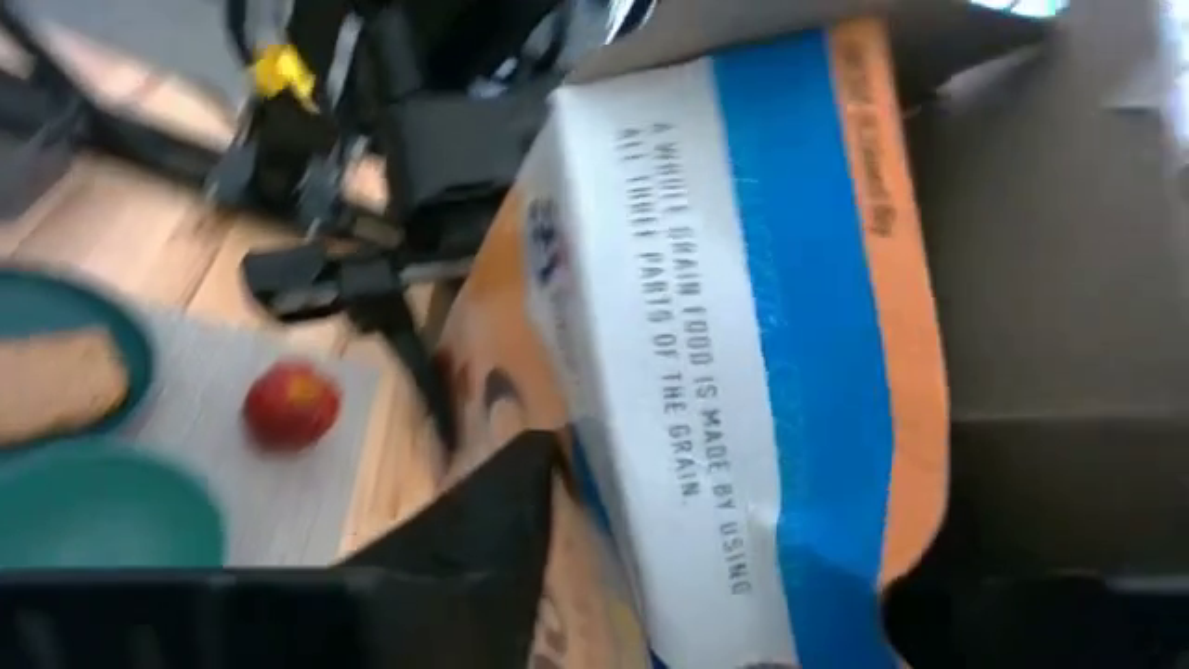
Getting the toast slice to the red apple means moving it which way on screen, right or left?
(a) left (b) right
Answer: (b)
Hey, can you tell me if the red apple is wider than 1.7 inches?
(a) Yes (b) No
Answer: (a)
